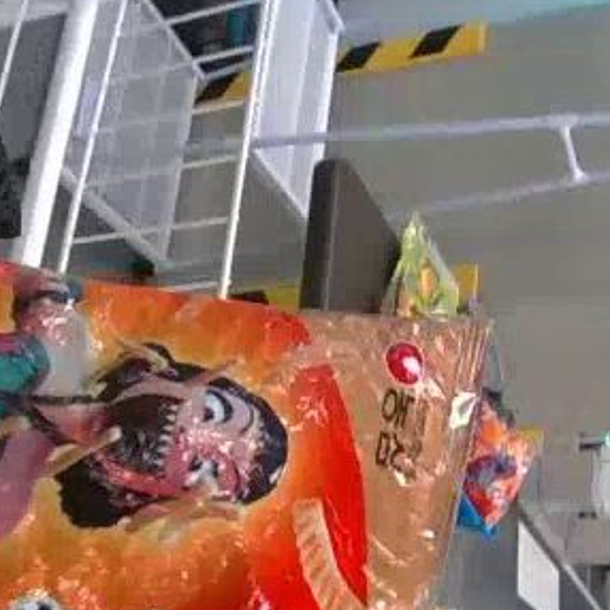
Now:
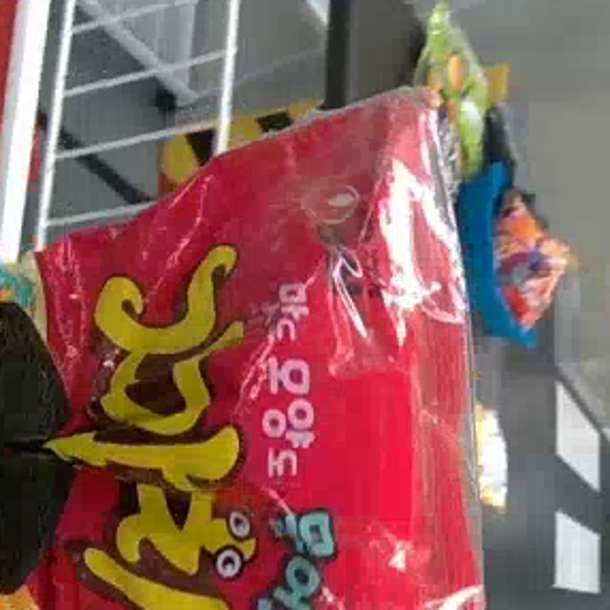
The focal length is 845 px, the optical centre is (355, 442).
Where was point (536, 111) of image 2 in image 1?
[505, 315]
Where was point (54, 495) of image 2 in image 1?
moved
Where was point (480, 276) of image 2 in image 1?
hidden
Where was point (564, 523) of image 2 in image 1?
out of view
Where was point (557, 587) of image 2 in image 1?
out of view
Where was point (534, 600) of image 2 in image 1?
out of view
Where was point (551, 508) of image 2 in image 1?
out of view
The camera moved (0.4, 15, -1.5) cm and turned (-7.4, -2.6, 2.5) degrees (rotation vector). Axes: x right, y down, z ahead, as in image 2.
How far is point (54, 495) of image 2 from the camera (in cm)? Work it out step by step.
Same point in image 1: it moved, so can't triangulate
Estimated depth ≈ 16.3 cm
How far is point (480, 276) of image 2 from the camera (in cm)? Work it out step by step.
Same point in image 1: hidden, so can't triangulate
Estimated depth ≈ 141.4 cm
